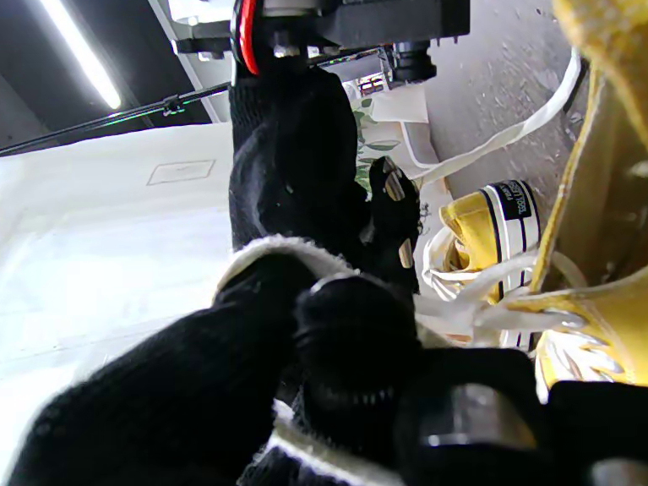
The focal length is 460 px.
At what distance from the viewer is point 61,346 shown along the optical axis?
0.64 metres

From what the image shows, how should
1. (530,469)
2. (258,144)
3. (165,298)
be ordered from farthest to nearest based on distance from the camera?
1. (165,298)
2. (258,144)
3. (530,469)

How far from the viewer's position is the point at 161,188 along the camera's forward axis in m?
0.84

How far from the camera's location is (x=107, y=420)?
59 millimetres

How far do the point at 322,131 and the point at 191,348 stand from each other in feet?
0.46

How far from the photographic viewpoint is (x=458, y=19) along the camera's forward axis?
15.9 cm

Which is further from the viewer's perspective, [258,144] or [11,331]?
[11,331]

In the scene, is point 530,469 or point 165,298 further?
point 165,298

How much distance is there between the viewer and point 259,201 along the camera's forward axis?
7.44 inches

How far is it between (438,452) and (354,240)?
14.0cm

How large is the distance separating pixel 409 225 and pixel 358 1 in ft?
0.30

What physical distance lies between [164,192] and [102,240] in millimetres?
127

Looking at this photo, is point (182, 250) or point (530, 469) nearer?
point (530, 469)

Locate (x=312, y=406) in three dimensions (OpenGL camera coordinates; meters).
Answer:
(-0.002, -0.026, -0.074)

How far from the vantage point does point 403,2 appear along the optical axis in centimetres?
15.6

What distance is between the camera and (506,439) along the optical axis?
0.05m

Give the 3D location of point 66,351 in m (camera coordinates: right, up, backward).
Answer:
(-0.334, -0.143, -0.637)

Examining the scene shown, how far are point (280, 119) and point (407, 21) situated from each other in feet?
0.20

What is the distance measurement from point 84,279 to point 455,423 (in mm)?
758

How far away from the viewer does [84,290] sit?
27.73 inches

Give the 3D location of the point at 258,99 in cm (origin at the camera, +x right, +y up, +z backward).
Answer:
(-2.5, 5.8, -19.3)

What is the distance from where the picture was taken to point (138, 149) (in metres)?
0.93

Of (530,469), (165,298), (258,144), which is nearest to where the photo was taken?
(530,469)
